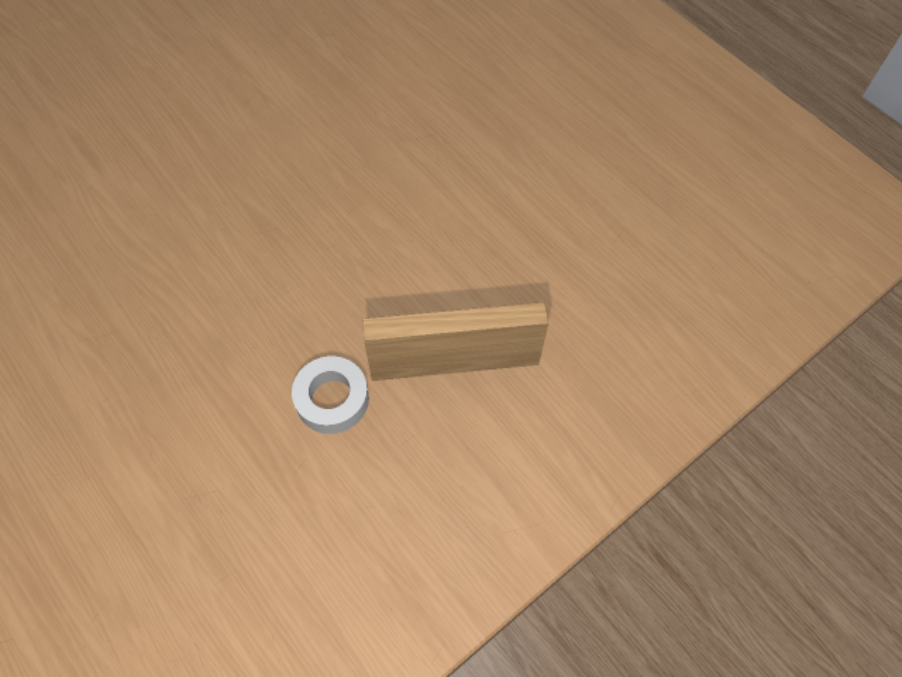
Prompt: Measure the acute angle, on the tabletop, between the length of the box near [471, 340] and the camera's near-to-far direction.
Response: 83 deg

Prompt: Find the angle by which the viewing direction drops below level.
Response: 63 deg

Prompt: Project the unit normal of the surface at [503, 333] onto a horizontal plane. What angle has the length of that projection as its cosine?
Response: 1 deg

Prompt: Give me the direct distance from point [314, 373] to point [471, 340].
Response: 13 centimetres

